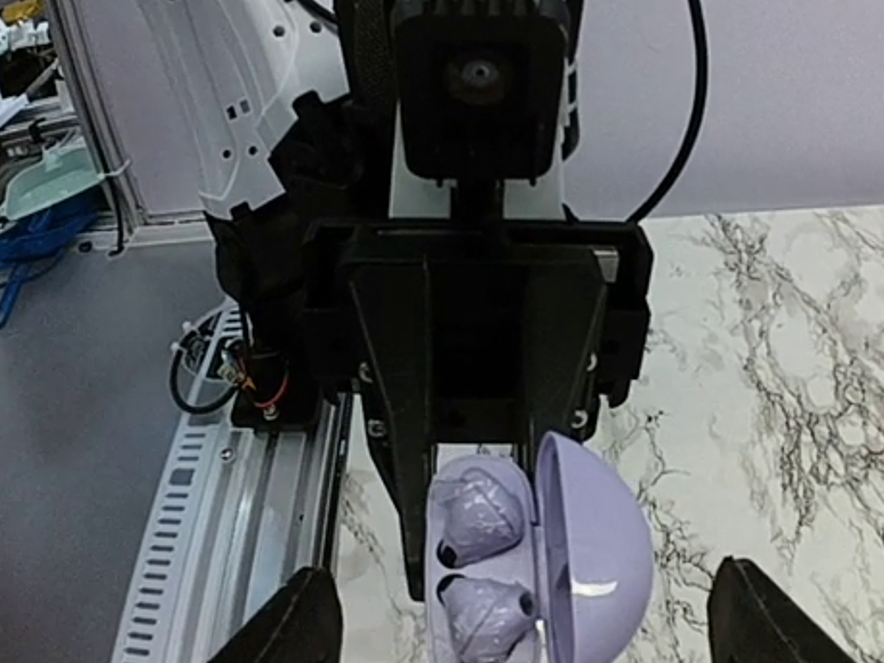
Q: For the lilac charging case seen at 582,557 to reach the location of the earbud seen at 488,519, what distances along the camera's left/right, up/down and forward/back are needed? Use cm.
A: left: 1.6 / up: 0.2 / forward: 1.2
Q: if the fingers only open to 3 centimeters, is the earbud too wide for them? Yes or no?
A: no
